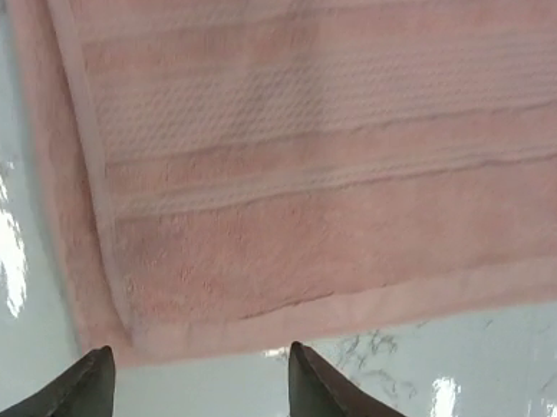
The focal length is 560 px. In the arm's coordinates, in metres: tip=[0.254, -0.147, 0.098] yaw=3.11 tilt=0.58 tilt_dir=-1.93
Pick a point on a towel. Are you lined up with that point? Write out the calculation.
Towel: at (355, 161)
Going straight down, the gripper lands at: (155, 266)
Offset right in the image ≈ 0.085 m
Offset up in the image ≈ 0.041 m
Image right, in the arm's axes = (cos(yaw), sin(yaw)) = (cos(3.11), sin(3.11)) = (-1.000, 0.032)
Image up, in the arm's axes = (-sin(yaw), cos(yaw)) = (-0.032, -1.000)
Move = offset right × image right + offset up × image up = 0.085 × (-1.000, 0.032) + 0.041 × (-0.032, -1.000) = (-0.086, -0.038) m
Target = tip + move = (0.254, -0.147) + (-0.086, -0.038) = (0.168, -0.185) m
Distance to move = √((-0.086)² + (-0.038)²) = 0.094 m
Lined up (within 0.02 m)? 0.094 ≥ 0.02, so no
